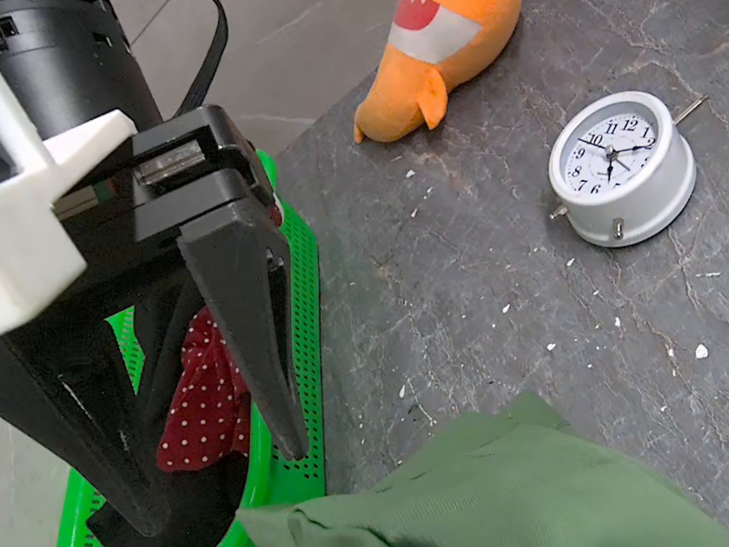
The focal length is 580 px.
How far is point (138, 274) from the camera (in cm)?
18.2
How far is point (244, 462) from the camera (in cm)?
43.7
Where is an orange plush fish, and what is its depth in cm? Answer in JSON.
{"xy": [458, 8], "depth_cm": 47.5}
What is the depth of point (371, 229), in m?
0.564
